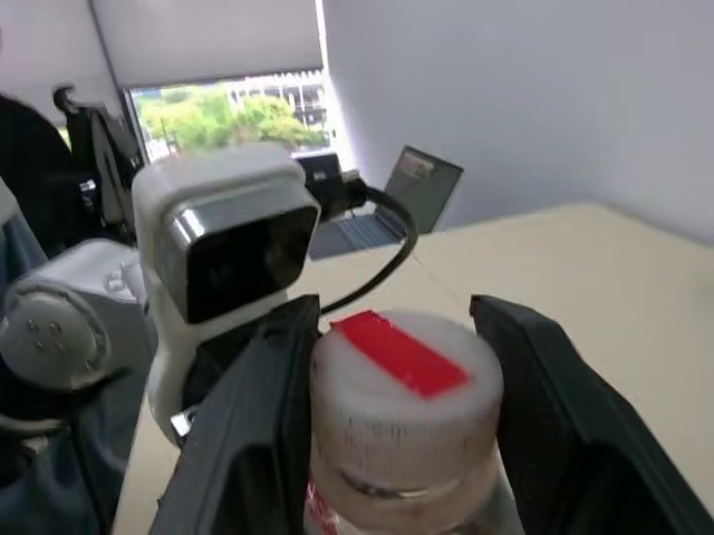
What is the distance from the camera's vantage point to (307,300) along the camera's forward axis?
0.313 ft

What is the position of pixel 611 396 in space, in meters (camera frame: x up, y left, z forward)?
(-0.019, -0.039, 0.066)

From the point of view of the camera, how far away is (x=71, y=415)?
25.4cm

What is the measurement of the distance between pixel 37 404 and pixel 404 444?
24.7cm

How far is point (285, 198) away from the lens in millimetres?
124

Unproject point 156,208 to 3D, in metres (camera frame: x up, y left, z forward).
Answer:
(0.016, 0.051, 0.116)

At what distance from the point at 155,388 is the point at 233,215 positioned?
0.257ft

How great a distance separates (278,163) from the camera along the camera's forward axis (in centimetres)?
12.8

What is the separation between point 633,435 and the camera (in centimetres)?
6.1

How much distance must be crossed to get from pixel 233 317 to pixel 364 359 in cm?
8.1

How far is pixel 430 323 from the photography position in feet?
0.30

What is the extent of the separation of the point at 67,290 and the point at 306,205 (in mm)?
138

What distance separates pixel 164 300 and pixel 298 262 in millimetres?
44

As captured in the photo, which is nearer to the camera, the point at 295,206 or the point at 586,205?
the point at 295,206

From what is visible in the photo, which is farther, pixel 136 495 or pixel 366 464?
pixel 136 495

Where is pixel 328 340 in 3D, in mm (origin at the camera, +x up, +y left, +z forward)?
(-15, 5, 90)

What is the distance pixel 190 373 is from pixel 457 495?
10.7 centimetres

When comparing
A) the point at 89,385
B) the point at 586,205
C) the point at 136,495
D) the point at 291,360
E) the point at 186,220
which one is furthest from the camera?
the point at 586,205

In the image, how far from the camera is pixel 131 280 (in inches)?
7.72

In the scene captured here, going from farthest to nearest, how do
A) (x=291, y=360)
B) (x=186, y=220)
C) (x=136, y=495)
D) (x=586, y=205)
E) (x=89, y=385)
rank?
(x=586, y=205), (x=136, y=495), (x=89, y=385), (x=186, y=220), (x=291, y=360)

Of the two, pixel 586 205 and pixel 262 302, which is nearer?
pixel 262 302

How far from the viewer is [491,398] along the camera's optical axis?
7.5 cm

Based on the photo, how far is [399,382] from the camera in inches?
3.04
